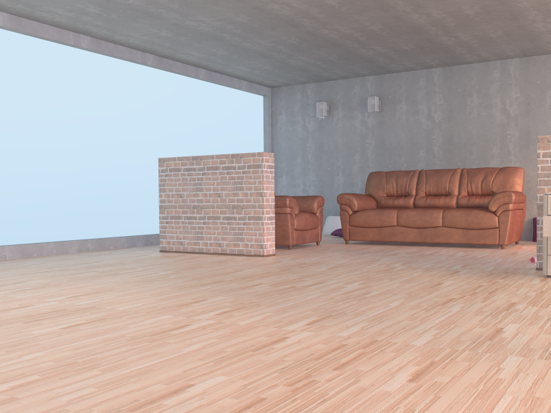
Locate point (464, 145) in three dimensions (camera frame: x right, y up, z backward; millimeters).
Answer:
(2692, 875, -8658)

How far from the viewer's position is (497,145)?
27.6 feet

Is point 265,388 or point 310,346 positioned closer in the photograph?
point 265,388

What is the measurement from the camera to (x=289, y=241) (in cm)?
699

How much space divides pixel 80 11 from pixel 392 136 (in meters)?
4.91

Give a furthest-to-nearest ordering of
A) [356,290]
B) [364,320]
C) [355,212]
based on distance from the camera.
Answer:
[355,212] > [356,290] > [364,320]

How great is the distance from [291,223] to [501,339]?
4.61 m

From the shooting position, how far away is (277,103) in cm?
1031

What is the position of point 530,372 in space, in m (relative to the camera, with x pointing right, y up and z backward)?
(0.84, -0.55, -1.98)

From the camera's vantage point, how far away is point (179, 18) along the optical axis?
21.0ft

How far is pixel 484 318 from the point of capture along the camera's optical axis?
2.87 meters

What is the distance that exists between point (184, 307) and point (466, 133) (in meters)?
6.45

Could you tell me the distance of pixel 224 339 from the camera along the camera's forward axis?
251 cm

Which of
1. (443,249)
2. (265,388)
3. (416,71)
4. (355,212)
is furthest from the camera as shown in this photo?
(416,71)

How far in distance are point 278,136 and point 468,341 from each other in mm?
8108

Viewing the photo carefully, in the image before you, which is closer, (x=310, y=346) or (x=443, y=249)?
(x=310, y=346)

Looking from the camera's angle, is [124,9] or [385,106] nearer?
[124,9]

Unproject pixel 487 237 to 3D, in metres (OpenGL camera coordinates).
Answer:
(2.39, -0.34, -6.81)

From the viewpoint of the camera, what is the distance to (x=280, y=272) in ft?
15.7

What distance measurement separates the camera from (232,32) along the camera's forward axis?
694cm

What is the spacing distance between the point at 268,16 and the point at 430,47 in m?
2.41

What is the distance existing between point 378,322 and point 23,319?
1726 mm

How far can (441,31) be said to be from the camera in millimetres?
6951
